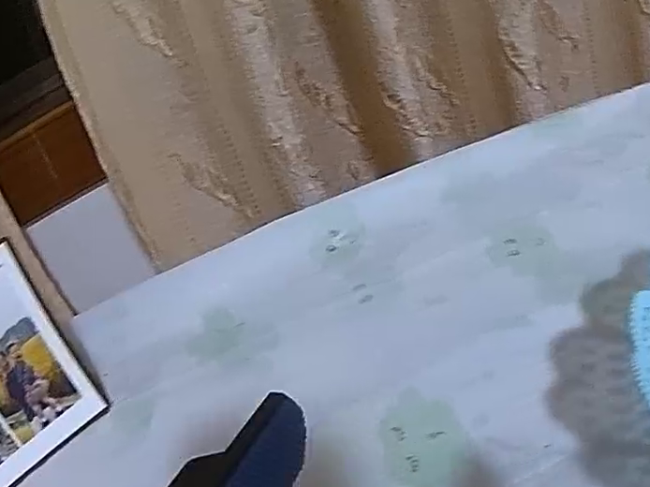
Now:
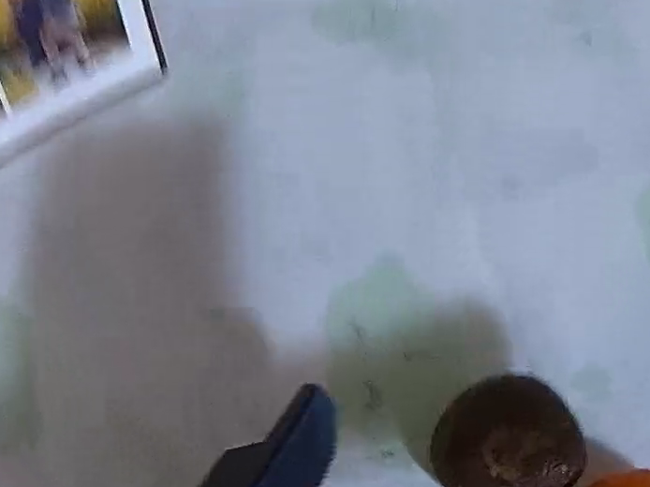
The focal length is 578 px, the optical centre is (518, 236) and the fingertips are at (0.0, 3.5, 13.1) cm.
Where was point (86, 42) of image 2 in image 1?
[55, 399]
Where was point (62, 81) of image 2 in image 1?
[48, 424]
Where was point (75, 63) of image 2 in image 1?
[53, 413]
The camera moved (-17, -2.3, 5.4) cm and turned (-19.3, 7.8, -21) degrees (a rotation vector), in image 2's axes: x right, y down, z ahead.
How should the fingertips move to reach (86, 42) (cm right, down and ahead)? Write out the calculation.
Match in image 1: (55, 399)
Lens distortion: too large to triangulate
Depth ≈ 19.3 cm
Right of the camera ≈ -19.3 cm
Down from the camera ≈ -8.6 cm
Offset = (right, down, depth) - fingertips = (-19.3, -8.6, 19.3) - (0.0, 3.5, 13.1) = (-19.3, -12.1, 6.2) cm
Between the fingers? no
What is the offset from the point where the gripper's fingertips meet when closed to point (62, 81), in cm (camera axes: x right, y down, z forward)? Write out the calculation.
Match in image 1: (48, 424)
Lens distortion: too large to triangulate
Depth ≈ 19.3 cm
Right of the camera ≈ -20.6 cm
Down from the camera ≈ -7.0 cm
Offset = (right, down, depth) - fingertips = (-20.6, -7.0, 19.3) - (0.0, 3.5, 13.1) = (-20.6, -10.5, 6.2) cm
Between the fingers? no
